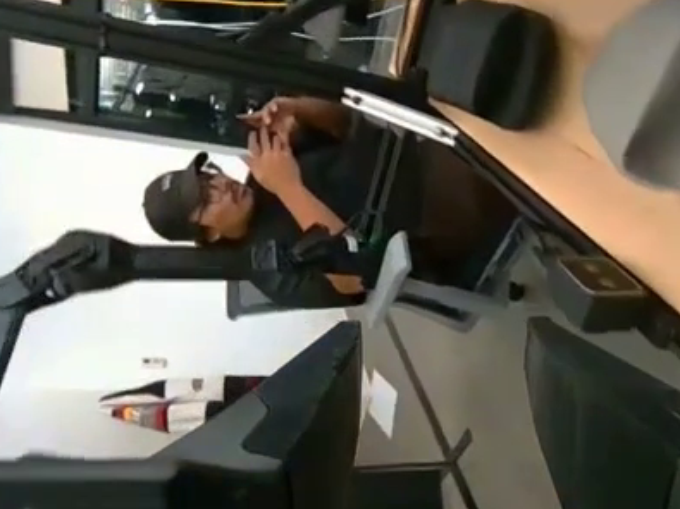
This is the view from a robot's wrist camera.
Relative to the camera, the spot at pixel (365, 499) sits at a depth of 2.10 metres.
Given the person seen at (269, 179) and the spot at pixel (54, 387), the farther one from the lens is the spot at pixel (54, 387).
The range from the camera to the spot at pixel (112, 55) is 0.62 metres.
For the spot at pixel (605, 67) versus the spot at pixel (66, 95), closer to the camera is the spot at pixel (605, 67).
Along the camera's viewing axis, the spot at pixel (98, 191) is 3.30 metres out.
